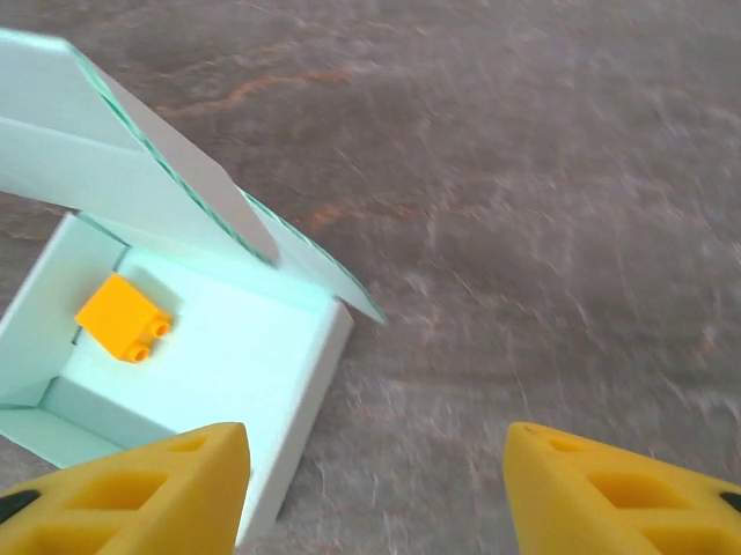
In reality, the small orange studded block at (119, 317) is 1.6 inches wide.
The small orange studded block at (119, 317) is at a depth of 9.2 inches.
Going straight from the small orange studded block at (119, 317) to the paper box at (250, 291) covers 2.7 inches.
